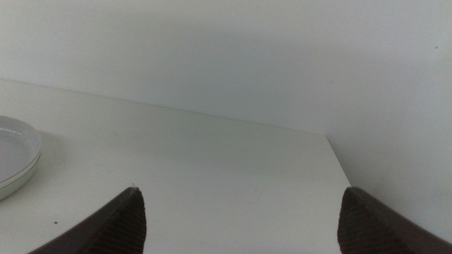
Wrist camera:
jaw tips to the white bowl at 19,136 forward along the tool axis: 0.315m
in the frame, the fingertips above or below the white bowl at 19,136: Below
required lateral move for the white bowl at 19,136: Left
